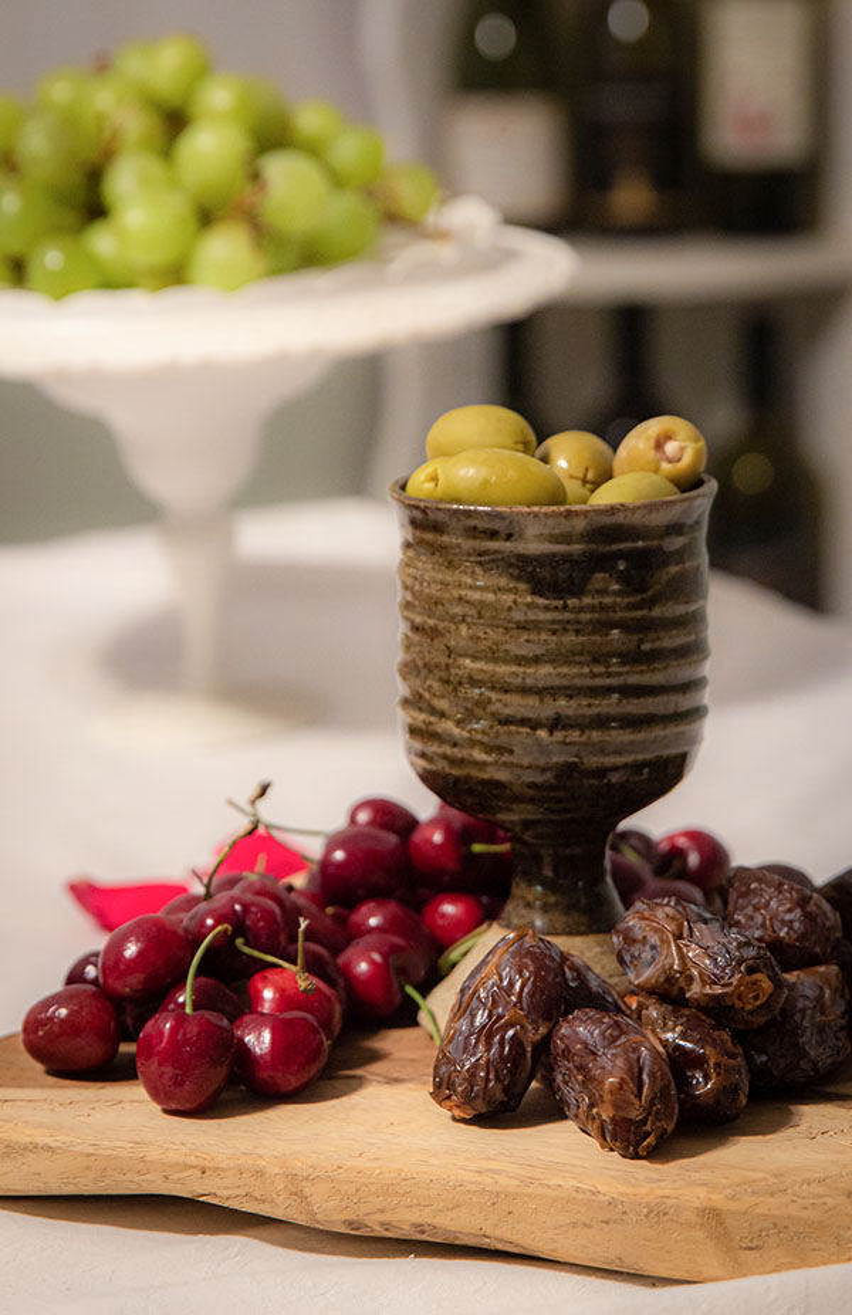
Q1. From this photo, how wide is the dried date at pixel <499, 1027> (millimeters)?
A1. 22 mm

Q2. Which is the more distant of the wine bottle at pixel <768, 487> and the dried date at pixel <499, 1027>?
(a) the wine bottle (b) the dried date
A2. (a) the wine bottle

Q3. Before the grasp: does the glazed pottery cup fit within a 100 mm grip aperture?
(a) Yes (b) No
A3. (a) Yes

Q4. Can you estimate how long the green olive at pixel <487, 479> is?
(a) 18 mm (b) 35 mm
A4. (b) 35 mm

